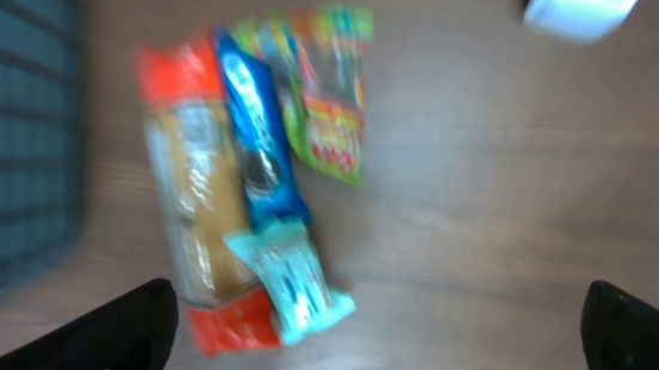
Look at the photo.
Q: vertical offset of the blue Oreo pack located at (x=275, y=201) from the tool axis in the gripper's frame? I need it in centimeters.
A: Move 12.1 centimetres down.
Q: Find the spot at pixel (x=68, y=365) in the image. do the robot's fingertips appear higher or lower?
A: In the image, the robot's fingertips appear higher than the spot at pixel (x=68, y=365).
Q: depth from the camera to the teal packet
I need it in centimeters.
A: 35.4 centimetres, roughly.
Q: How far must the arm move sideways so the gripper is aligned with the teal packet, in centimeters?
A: Should be 8.6 centimetres to the left.
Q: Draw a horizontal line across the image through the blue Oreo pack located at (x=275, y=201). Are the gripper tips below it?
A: Yes.
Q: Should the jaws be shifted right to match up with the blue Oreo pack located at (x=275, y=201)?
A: No
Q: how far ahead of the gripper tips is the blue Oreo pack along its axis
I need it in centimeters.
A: 24.4 centimetres along the approach axis.
